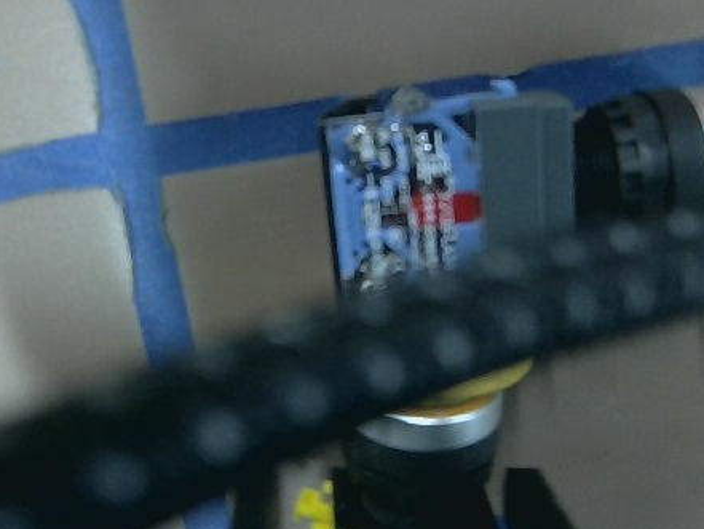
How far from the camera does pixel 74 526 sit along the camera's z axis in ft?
0.398

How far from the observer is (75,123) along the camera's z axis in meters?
0.153

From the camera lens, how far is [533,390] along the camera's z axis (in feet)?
0.583

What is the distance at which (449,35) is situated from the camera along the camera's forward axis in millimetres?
149

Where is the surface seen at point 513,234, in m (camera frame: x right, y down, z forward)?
(0.030, -0.006, 0.138)

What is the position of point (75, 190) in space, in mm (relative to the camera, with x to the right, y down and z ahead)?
(-59, -16, 158)

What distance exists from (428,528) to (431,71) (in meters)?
0.090

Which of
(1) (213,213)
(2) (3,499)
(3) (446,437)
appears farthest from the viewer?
(1) (213,213)

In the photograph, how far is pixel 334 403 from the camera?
0.457 feet

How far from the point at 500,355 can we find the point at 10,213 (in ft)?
0.349

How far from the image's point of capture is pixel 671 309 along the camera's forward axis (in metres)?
0.148

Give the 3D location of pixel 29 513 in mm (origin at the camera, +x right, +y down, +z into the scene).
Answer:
(-51, 39, 118)

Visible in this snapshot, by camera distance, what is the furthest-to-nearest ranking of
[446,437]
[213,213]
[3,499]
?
[213,213]
[446,437]
[3,499]

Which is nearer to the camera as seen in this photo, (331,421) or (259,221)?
(331,421)

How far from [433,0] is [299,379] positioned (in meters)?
0.078

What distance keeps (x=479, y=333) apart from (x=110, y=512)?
7.2cm

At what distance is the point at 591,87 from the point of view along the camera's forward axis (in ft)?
0.513

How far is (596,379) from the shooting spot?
176mm

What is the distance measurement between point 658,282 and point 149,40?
11.1 cm

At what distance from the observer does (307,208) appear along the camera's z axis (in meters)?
0.162

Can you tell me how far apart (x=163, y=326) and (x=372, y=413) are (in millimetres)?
57
